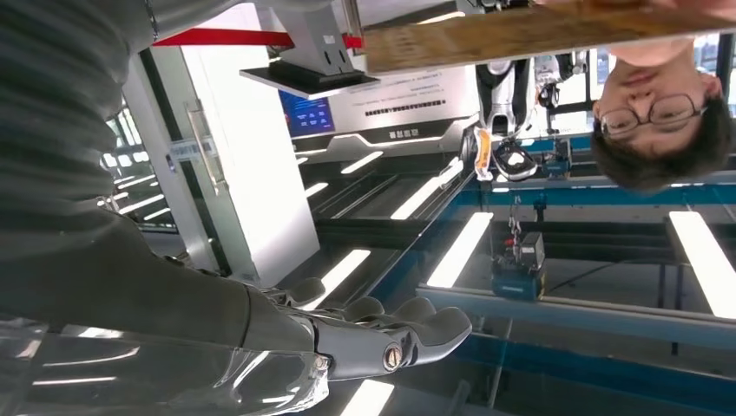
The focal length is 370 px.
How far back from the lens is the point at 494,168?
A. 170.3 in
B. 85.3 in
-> B
